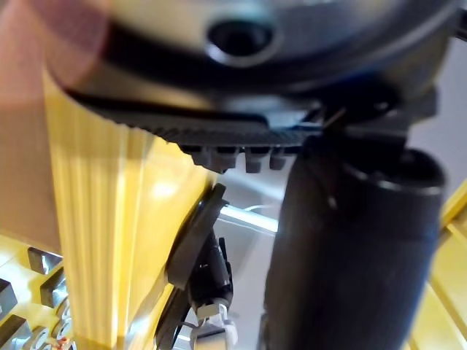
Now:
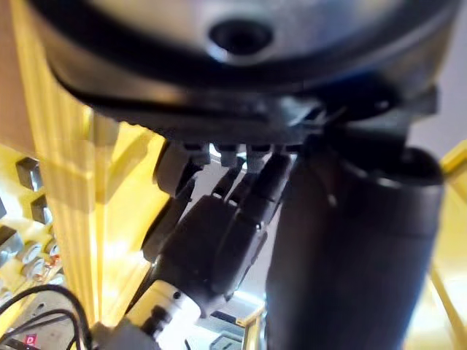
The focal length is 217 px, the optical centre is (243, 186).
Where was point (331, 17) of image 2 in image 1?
on the gripper
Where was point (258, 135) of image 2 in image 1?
on the gripper
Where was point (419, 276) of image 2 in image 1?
on the gripper
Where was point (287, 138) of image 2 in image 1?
on the gripper
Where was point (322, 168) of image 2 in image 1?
on the gripper
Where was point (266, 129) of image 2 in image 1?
on the gripper
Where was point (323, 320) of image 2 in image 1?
on the gripper
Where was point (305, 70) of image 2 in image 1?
on the gripper
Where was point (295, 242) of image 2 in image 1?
on the gripper
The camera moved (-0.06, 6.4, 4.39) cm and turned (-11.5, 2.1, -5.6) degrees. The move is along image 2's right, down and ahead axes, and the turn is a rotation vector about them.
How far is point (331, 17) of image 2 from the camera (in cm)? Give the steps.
Match in image 1: it moves with the camera, so can't triangulate
Estimated depth ~ 3.9 cm
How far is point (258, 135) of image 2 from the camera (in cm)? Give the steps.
Match in image 1: it moves with the camera, so can't triangulate
Estimated depth ~ 6.6 cm
